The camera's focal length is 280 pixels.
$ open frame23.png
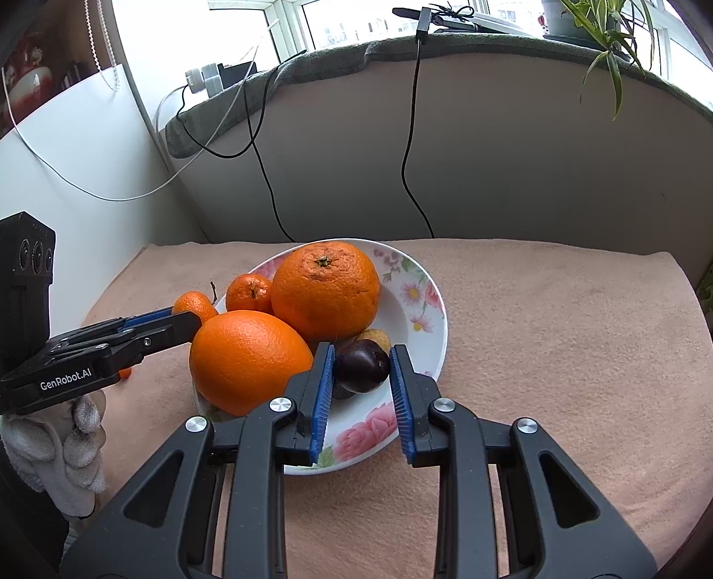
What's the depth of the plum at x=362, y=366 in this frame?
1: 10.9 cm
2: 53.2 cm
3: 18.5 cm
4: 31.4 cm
1
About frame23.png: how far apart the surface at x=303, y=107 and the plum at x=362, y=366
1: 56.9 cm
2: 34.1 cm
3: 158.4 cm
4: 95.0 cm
2
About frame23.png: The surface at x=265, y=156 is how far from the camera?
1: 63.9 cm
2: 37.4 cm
2
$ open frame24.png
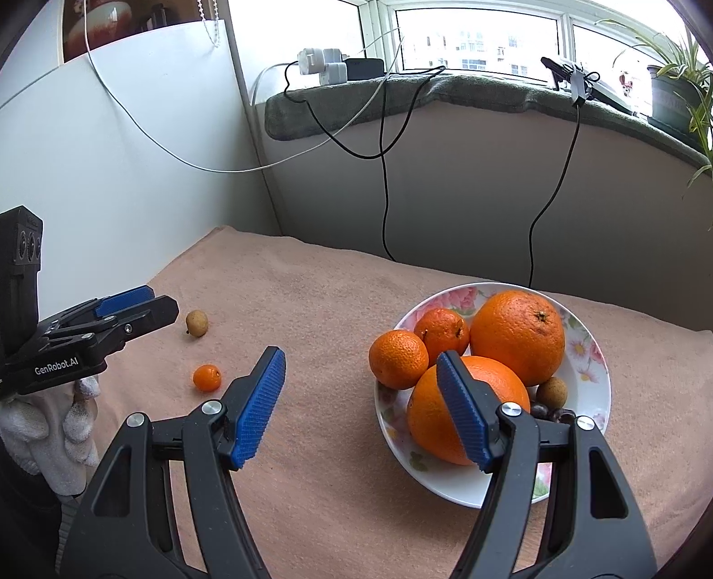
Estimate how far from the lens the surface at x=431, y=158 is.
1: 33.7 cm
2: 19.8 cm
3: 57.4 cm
1
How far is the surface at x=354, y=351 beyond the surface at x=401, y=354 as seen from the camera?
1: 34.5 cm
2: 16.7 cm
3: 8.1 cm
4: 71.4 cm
3
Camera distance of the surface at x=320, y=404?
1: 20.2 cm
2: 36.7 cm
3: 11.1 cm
1
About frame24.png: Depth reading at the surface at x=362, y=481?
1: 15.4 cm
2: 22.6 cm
1
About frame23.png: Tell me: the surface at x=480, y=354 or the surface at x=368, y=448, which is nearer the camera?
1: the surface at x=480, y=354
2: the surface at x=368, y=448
2
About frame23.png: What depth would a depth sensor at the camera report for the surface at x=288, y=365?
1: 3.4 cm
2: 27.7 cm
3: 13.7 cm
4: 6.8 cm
3
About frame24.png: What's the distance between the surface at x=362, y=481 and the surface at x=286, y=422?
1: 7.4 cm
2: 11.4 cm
1
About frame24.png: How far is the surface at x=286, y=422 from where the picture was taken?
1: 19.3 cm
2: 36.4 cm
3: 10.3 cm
1
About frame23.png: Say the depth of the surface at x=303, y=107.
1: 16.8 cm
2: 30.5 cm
2
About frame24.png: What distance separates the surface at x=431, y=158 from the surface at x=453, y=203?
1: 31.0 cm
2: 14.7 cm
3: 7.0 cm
3
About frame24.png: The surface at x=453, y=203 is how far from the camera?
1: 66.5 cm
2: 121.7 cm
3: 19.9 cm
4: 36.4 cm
4
